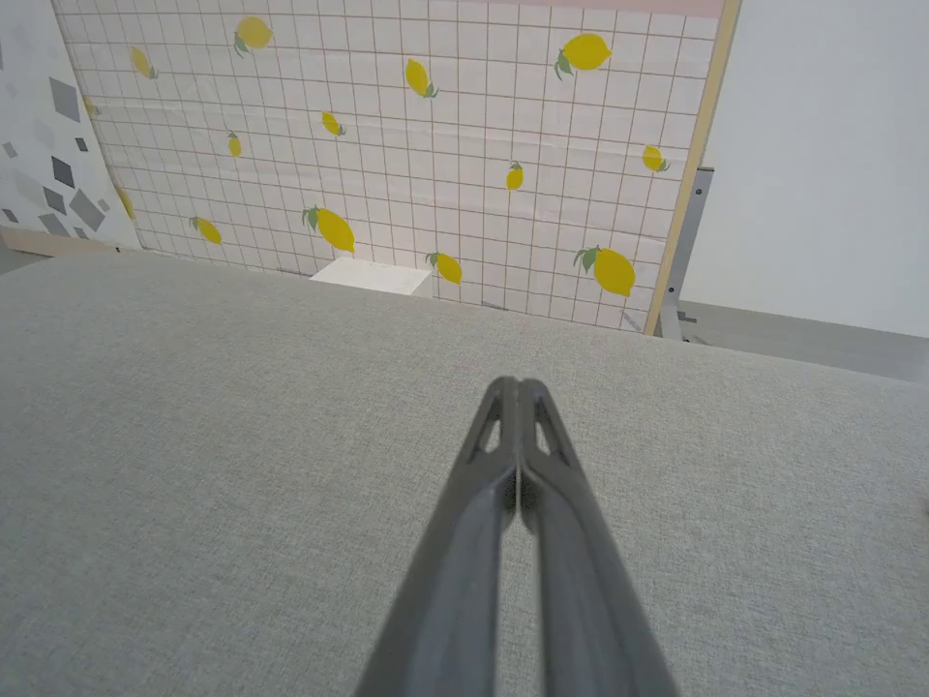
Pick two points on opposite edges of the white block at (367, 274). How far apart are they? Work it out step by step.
Real size ≈ 23.5 cm
Edge pixels: (325, 268), (434, 285)
Size in the image = √((434 − 325)² + (285 − 268)²) = 110 px
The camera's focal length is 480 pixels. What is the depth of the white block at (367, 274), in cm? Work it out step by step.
Depth = focal length × real size ÷ size in the image = 480 × 23.5 ÷ 110 = 102.5 cm
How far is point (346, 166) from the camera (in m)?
0.933
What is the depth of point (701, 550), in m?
0.247
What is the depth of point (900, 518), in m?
0.272
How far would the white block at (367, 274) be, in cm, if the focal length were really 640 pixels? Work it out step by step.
Depth = focal length × real size ÷ size in the image = 640 × 23.5 ÷ 110 = 136.7 cm
